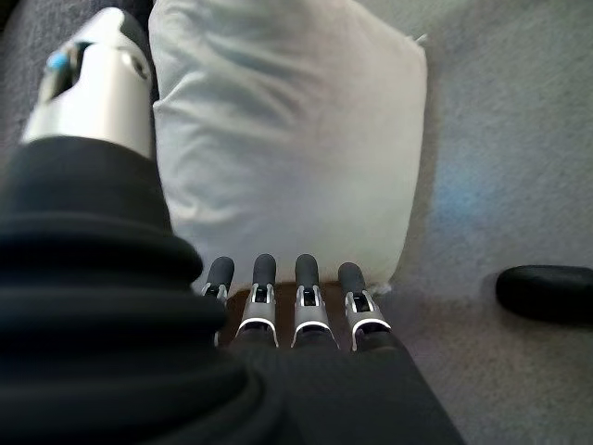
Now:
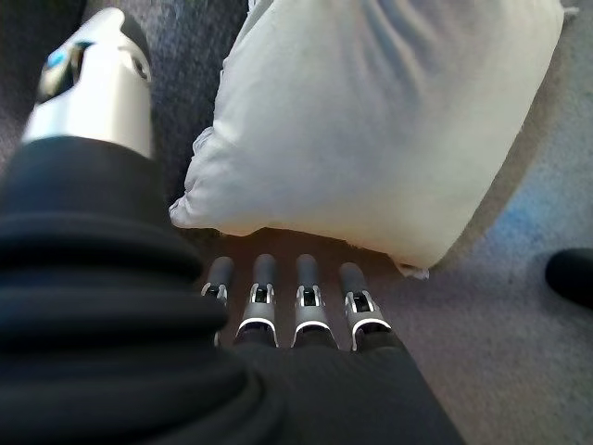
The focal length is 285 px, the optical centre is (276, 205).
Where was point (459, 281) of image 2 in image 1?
[426, 313]
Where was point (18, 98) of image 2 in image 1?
out of view
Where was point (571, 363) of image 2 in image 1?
[541, 374]
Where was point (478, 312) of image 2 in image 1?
[450, 340]
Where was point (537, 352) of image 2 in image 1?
[510, 369]
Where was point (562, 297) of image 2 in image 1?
[517, 313]
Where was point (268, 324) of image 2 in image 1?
on the gripper
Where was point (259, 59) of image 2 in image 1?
[187, 178]
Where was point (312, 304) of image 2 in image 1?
on the gripper
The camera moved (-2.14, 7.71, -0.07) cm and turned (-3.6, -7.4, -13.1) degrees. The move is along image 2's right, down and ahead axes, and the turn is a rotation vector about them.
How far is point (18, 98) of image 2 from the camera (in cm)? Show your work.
Same point in image 1: out of view, so can't triangulate
Estimated depth ≈ 57.9 cm
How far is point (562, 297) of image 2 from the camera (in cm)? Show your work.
Same point in image 1: (517, 313)
Lens distortion: too large to triangulate
Estimated depth ≈ 34.0 cm
